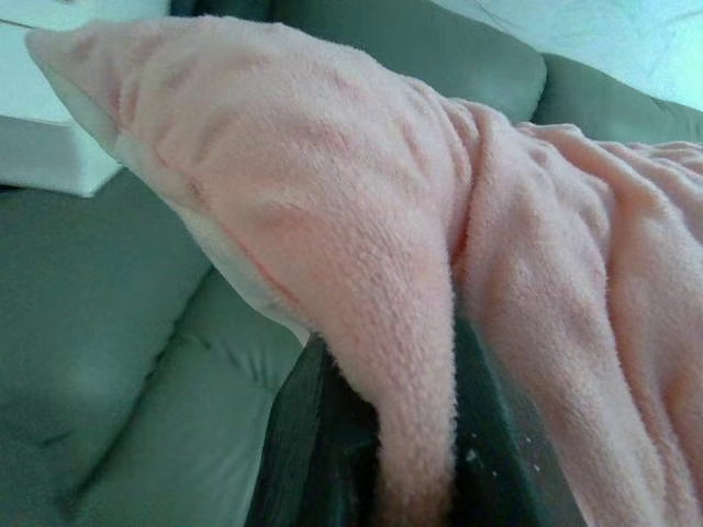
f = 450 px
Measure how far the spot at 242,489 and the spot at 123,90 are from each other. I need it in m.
It's about 0.474m.
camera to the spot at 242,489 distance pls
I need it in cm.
Roughly 48.5cm.
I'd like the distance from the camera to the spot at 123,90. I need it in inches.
The depth is 4.6in.
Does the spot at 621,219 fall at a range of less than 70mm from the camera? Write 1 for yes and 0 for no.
0
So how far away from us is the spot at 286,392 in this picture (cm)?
Somewhere near 6.5cm.
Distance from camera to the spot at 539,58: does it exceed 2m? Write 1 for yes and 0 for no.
0
